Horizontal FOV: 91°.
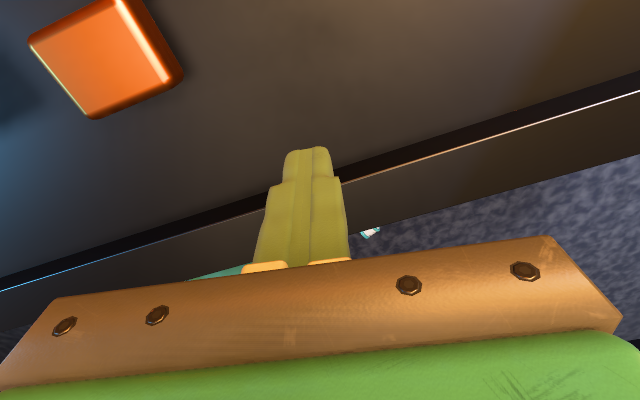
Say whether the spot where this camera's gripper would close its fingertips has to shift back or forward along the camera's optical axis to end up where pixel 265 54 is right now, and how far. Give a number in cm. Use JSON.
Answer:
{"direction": "forward", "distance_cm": 8.9}

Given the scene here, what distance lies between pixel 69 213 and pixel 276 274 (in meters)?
0.362

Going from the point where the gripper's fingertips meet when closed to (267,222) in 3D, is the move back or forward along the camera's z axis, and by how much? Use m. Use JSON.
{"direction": "back", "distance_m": 0.048}

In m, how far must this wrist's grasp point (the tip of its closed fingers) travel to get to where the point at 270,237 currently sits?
0.062

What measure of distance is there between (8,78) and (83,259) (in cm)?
18.3

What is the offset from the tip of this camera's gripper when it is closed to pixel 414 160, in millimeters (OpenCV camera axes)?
(83, -17, 109)

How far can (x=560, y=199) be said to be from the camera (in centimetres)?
137.1

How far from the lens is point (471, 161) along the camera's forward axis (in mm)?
261

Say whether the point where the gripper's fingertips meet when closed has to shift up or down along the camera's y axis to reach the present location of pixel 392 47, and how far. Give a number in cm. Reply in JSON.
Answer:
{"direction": "up", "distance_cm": 10.0}

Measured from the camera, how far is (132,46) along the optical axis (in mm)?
210

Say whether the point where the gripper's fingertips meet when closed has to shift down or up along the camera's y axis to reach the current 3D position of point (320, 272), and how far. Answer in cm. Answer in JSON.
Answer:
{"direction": "down", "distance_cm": 3.1}

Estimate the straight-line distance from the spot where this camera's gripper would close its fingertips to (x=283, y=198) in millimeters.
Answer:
42

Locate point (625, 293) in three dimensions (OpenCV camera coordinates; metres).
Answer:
(1.685, 0.516, 1.735)

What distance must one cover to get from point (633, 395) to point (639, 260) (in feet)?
7.306

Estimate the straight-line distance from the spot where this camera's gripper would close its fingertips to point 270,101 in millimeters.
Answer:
133

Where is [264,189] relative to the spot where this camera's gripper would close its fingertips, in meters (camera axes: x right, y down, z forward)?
(-0.050, 0.006, 0.160)

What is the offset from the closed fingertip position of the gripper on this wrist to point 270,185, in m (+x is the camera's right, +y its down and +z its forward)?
(-0.044, 0.002, 0.157)

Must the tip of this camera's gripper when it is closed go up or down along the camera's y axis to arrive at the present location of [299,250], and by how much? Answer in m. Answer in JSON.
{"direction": "down", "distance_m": 0.031}

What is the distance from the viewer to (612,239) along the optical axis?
4.942 feet

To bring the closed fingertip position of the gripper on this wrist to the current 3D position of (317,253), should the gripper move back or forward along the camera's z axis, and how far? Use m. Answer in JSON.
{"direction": "back", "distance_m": 0.064}
